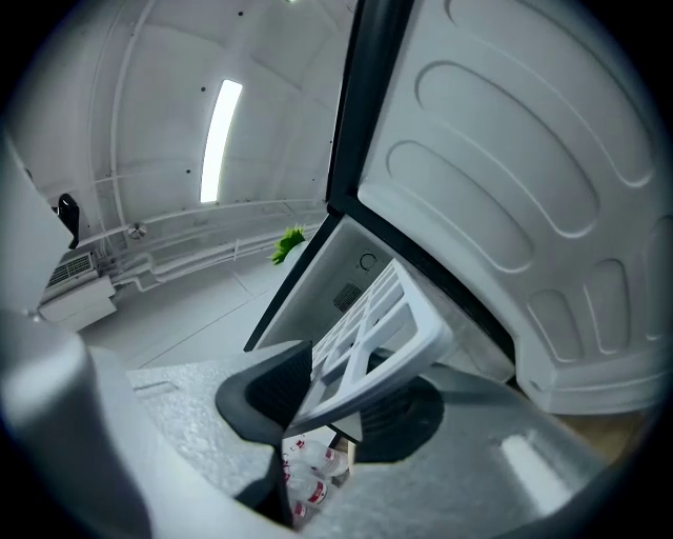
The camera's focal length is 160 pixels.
Question: What's the depth to the spot at pixel (357, 216)?
A. 17 centimeters B. 9 centimeters
Answer: A

Question: Would you say the spot at pixel (324, 166) lies more than 500 centimeters from where the camera is?
A. Yes B. No
Answer: B

Question: Assess if the spot at pixel (224, 354) is at a larger distance from the camera than the spot at pixel (348, 196).
A. Yes B. No
Answer: A

